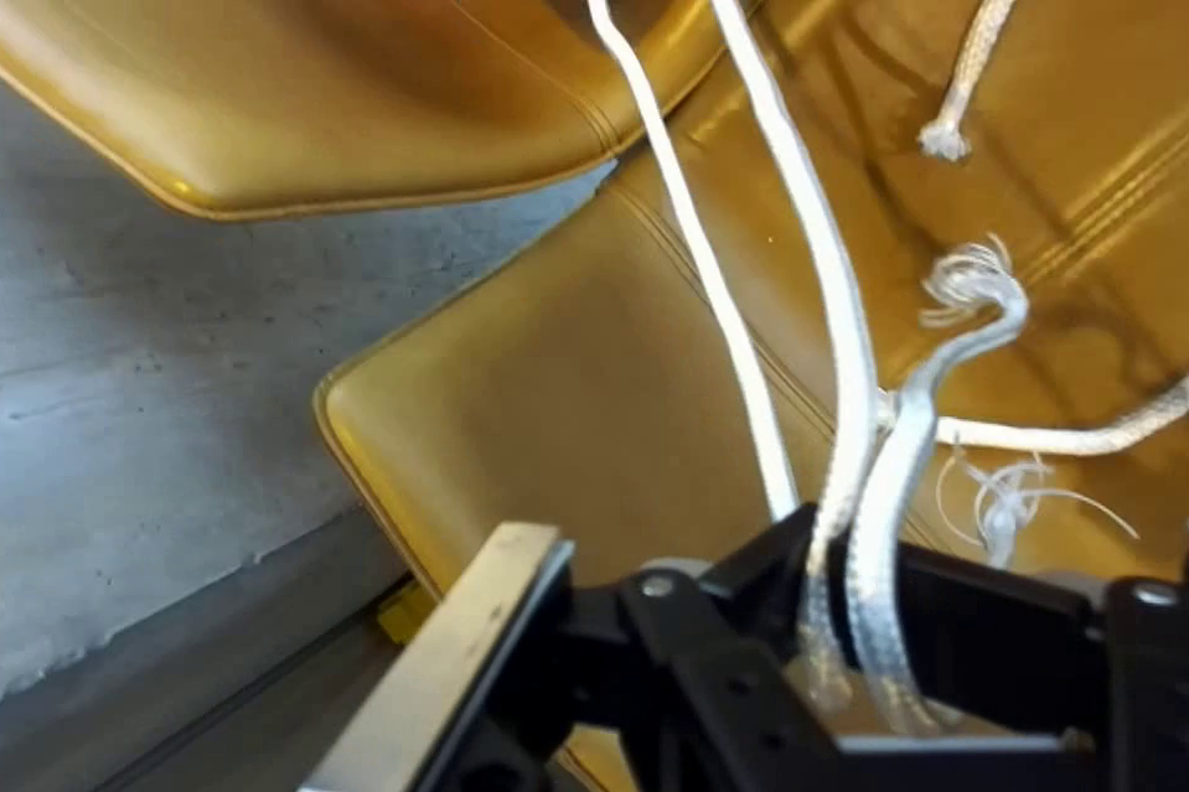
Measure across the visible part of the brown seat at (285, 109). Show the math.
Real size ≈ 29.0 cm
Edge pixels: (44, 109), (634, 109)
Apparent size = 634 − 44 = 590 px
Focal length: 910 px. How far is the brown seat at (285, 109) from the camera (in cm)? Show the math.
Depth = focal length × real size ÷ apparent size = 910 × 29.0 ÷ 590 = 44.7 cm
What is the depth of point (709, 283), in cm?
53.9
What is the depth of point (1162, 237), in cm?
47.4
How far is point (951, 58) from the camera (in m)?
0.483
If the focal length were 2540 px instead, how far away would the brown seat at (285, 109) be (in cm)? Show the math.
Depth = focal length × real size ÷ apparent size = 2540 × 29.0 ÷ 590 = 124.8 cm
